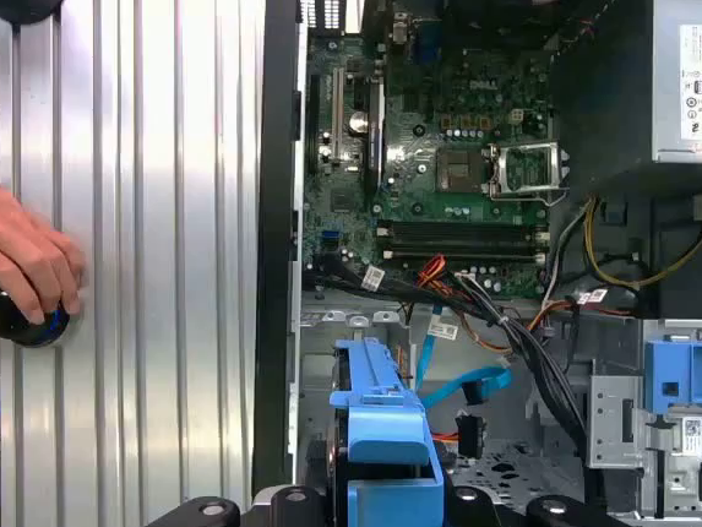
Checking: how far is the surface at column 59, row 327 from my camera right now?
~0.438 meters
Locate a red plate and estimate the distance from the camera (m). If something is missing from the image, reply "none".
none
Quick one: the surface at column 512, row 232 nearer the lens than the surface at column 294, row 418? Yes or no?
No
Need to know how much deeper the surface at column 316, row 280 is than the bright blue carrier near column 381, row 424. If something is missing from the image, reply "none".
~0.307 meters
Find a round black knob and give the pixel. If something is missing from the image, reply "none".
column 30, row 321
